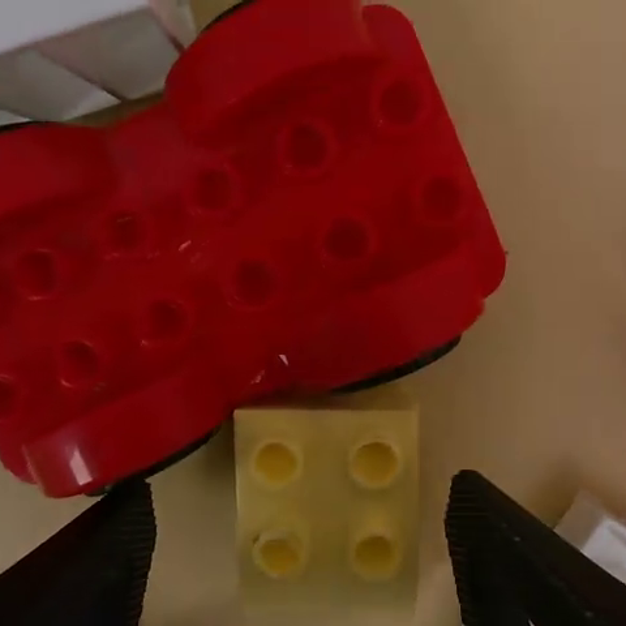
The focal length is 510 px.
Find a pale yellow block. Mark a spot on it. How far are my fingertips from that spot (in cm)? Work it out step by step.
Where the fingertips would meet: pixel (302, 502), depth ≈ 9.5 cm
Pale yellow block: pixel (327, 470), depth ≈ 8.7 cm
Ahead = object depth - fingertip depth = 8.7 - 9.5 = -0.8 cm
Right of the fingertips ≈ 0.4 cm
Down from the fingertips ≈ -0.8 cm
Distance = √(ahead² + right² + down²) = √((-0.8)² + 0.4² + (-0.8)²) = 1.2 cm
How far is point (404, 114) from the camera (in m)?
0.081
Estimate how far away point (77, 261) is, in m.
0.086
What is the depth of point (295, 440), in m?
0.087
